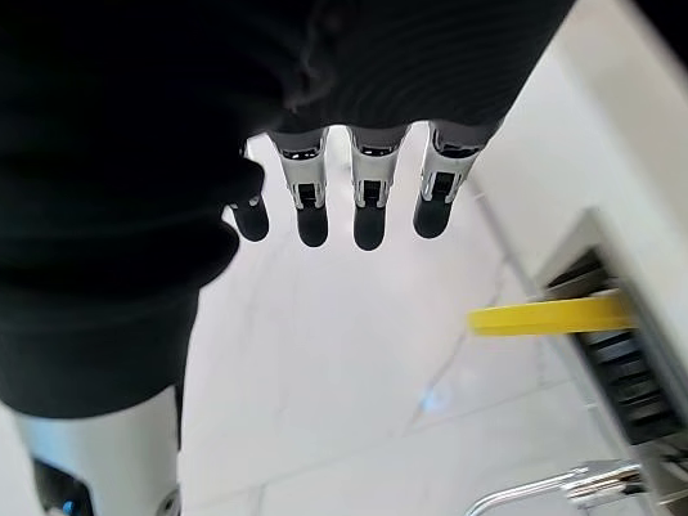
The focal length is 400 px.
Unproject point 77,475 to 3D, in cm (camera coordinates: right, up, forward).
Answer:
(-4.2, -3.5, 6.1)

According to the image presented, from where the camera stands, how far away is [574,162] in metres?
0.34

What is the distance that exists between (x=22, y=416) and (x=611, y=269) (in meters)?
0.38

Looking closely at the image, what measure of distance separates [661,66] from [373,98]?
0.896 feet

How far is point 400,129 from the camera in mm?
125

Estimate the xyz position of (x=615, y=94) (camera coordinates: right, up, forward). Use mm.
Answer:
(168, 100, 266)

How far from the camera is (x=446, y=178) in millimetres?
161

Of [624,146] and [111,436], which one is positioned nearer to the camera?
[111,436]

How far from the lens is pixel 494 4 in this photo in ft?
0.22

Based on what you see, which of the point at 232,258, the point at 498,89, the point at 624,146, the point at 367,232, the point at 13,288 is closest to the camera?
the point at 13,288

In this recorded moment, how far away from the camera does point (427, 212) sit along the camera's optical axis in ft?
0.60

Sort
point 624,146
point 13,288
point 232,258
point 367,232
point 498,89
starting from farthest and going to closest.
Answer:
point 624,146 > point 367,232 > point 498,89 > point 232,258 > point 13,288

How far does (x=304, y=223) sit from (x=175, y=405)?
12.8 centimetres

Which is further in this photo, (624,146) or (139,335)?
(624,146)

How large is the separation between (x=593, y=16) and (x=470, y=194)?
51.8 cm

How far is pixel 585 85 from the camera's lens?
0.896 ft

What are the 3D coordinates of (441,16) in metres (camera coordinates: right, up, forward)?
(0.015, 0.037, 0.067)

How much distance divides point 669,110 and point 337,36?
278mm

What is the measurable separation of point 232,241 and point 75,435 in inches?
1.48

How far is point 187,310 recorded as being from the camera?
0.06m

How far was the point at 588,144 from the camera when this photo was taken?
11.31 inches

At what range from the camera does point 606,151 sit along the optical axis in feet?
0.87
